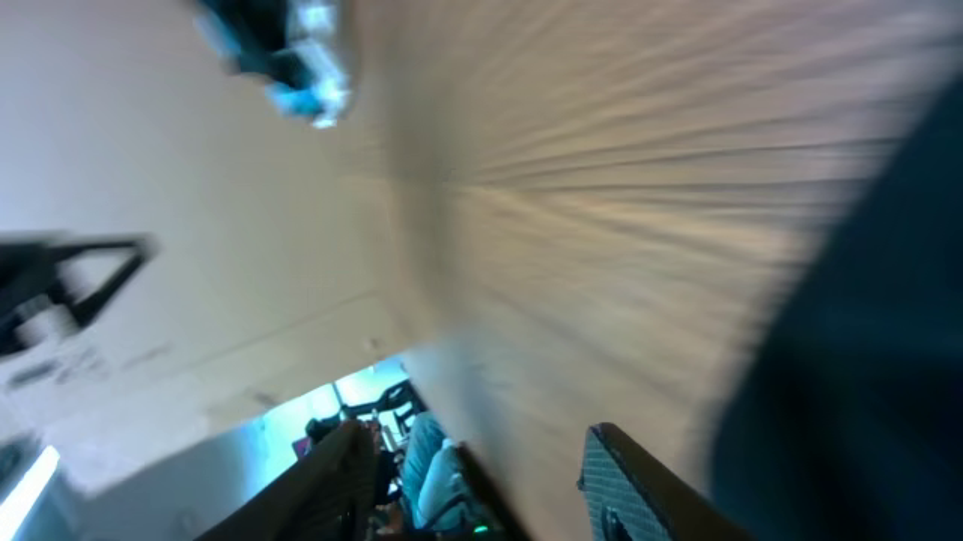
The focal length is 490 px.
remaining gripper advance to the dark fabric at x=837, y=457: 1.0 in
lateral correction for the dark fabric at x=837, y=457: right
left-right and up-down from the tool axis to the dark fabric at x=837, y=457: right: 3.8 in; down: 1.1 in
